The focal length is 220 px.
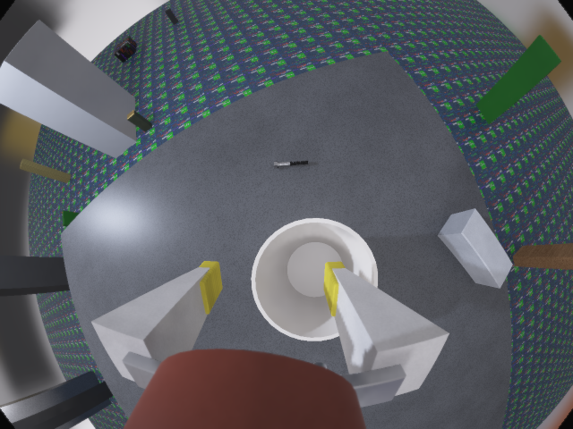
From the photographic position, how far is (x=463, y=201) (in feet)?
0.66

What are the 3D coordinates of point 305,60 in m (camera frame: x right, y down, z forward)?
(0.145, -1.162, 1.327)

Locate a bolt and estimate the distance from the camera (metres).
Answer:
[288,164], 0.230 metres

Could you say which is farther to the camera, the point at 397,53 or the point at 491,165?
the point at 397,53

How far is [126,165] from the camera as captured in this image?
1.44 metres

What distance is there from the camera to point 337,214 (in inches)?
8.72

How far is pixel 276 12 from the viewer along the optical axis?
1476 mm

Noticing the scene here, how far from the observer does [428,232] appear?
0.670ft

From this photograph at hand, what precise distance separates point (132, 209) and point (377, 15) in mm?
2485

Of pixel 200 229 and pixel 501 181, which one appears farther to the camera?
pixel 501 181

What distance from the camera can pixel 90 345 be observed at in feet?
0.82

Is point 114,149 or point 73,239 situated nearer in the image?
point 73,239

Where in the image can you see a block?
(476, 248)

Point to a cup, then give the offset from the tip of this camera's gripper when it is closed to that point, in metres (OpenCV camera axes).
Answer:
(301,275), offset (0.024, 0.024, 0.084)

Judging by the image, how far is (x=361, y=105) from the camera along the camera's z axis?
23.4 centimetres

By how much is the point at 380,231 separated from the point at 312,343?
0.470 ft

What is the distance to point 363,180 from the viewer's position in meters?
0.22

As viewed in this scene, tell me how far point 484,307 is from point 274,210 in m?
0.30

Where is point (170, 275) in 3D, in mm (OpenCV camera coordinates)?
(-148, 78, 239)

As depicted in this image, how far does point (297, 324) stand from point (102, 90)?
204.6cm
